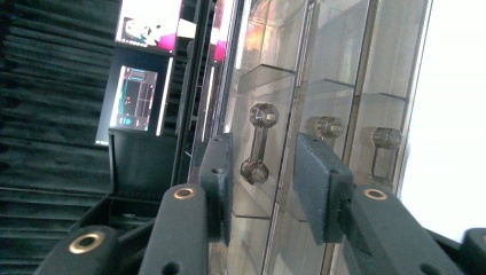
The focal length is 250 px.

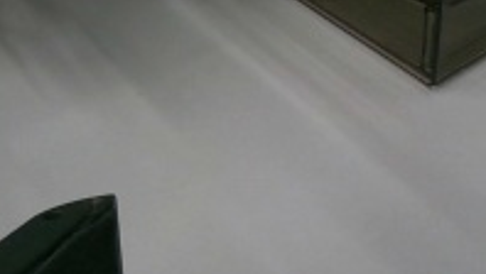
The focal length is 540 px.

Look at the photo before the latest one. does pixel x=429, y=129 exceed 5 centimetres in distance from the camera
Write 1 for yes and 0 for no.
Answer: 1
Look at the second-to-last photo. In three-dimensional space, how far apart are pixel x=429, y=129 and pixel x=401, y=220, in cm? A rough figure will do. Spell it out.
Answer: Nine centimetres.
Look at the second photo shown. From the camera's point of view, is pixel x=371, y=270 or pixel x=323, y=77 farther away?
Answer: Pixel x=323, y=77.
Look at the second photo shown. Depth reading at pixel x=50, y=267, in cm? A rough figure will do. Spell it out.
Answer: Seven centimetres.
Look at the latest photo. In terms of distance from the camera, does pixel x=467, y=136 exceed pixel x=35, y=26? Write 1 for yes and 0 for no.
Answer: 0
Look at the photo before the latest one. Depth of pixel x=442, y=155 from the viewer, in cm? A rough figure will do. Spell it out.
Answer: Twelve centimetres.
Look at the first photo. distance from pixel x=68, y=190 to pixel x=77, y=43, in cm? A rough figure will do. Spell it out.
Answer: One hundred one centimetres.
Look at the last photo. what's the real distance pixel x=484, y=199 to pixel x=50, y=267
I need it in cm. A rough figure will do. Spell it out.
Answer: Fourteen centimetres.
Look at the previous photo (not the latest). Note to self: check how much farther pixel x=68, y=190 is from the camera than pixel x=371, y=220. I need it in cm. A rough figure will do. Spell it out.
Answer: One hundred sixty-five centimetres.
